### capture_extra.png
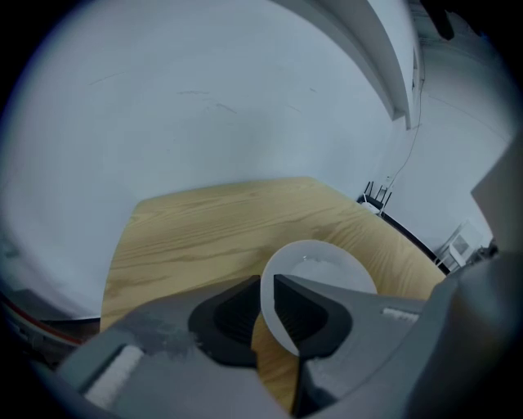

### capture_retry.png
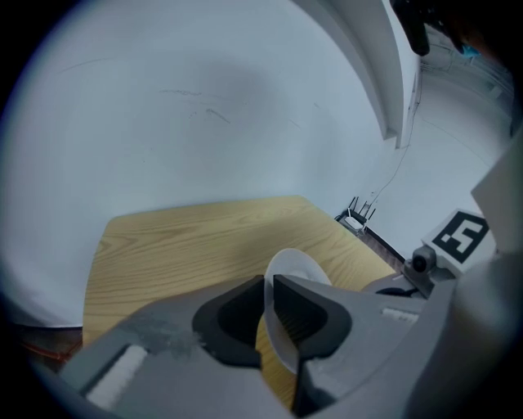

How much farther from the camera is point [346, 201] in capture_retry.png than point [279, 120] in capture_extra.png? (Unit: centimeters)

67.3 cm

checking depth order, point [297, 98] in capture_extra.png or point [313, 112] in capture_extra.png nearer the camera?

point [297, 98] in capture_extra.png

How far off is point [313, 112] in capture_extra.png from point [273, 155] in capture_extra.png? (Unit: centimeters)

22.0 cm

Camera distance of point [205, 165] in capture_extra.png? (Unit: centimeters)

29.4 cm

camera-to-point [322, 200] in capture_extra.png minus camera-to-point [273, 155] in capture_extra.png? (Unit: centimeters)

-6.1 cm

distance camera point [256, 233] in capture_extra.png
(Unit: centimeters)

20.3 cm

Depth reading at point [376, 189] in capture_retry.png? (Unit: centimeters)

134.4 cm

